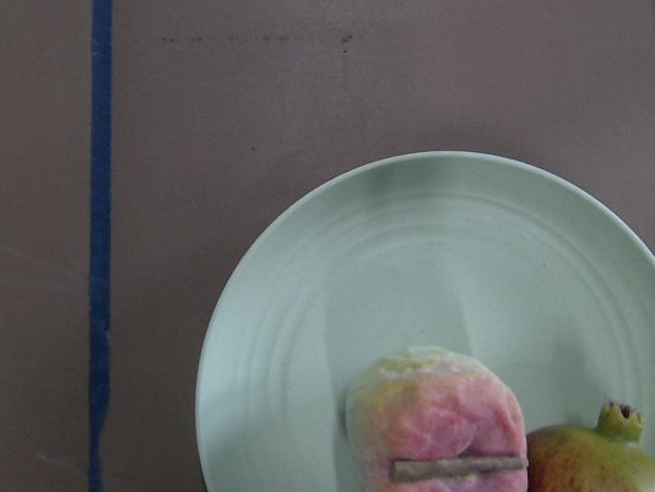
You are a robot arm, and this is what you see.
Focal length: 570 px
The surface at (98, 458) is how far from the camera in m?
0.276
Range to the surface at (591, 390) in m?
0.289
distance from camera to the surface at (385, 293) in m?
0.286
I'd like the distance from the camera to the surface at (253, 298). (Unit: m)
0.266
